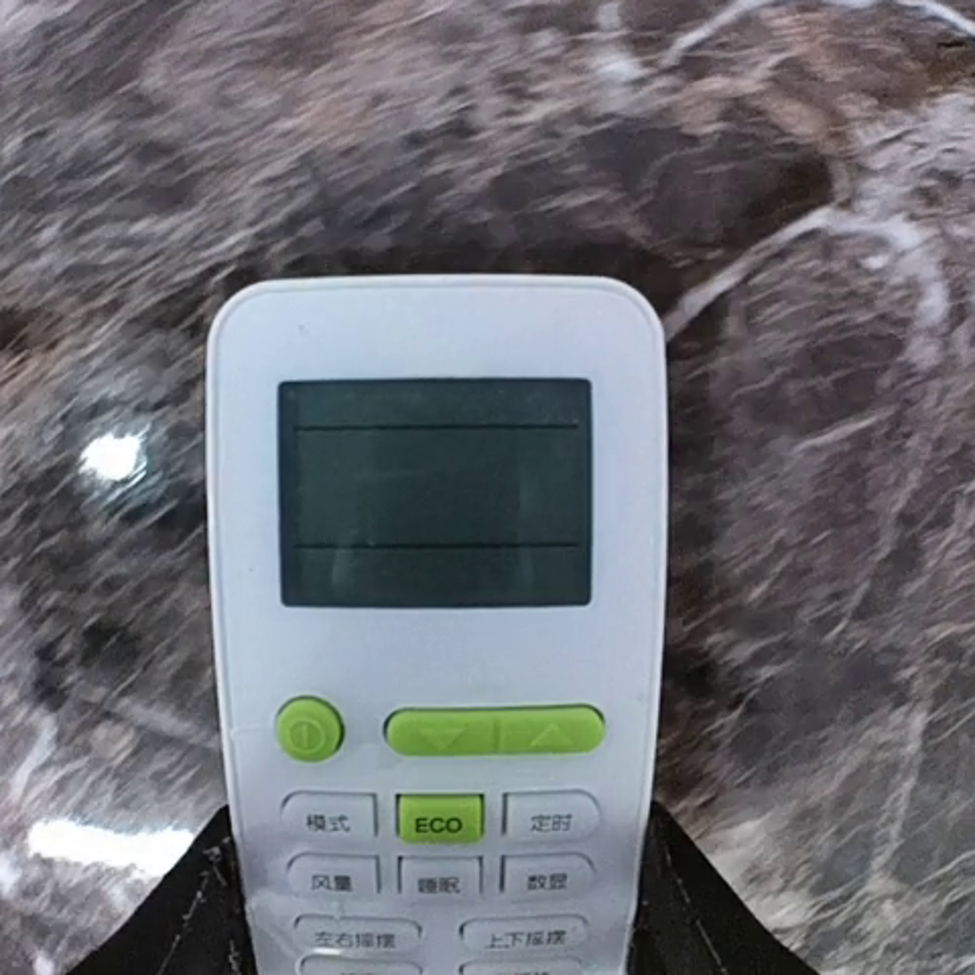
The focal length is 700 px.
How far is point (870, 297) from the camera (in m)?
0.091
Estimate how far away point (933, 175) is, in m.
0.087
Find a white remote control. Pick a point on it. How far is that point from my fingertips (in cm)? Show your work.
Where the fingertips would meet: pixel (438, 842), depth: about 9.4 cm
White remote control: pixel (439, 447), depth: about 8.0 cm
Ahead = object depth - fingertip depth = 8.0 - 9.4 = -1.4 cm
Right of the fingertips: about 0.0 cm
Down from the fingertips: about -5.7 cm
Total distance = sqrt(ahead^2 + right^2 + down^2) = sqrt((-1.4)^2 + 0.0^2 + (-5.7)^2) = 5.9 cm
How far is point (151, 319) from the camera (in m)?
0.101
